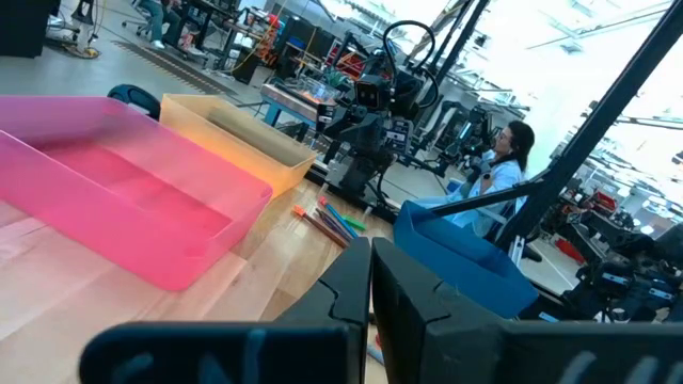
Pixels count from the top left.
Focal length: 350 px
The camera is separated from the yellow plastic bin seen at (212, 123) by 746mm.
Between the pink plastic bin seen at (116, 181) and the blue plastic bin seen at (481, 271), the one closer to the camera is the pink plastic bin.
